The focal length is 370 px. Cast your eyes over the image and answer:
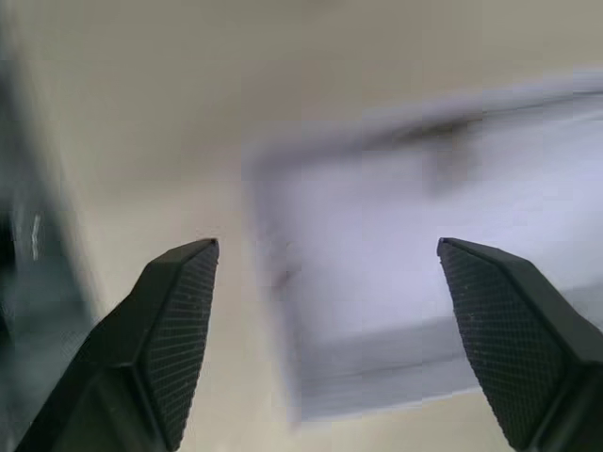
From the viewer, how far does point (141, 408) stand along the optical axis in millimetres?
61

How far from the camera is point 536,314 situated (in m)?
0.064

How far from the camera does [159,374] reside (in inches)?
2.47

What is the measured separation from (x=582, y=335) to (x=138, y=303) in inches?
2.96

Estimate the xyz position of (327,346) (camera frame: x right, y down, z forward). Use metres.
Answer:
(0.013, 0.051, 0.157)

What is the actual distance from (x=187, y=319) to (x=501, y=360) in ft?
0.209

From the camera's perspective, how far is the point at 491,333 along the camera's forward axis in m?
0.078

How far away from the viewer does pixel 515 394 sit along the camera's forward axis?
7.0 cm

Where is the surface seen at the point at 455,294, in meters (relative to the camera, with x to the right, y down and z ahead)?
(0.041, 0.018, 0.096)

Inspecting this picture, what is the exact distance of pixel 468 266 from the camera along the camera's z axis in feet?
0.288

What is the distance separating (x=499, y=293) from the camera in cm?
7.4

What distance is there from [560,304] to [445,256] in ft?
0.124

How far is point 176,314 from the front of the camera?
7.0cm

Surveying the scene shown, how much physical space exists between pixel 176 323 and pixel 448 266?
0.232 feet

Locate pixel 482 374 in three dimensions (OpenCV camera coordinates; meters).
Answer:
(0.041, 0.033, 0.081)

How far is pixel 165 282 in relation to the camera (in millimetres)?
71

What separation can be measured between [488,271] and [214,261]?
0.217 feet
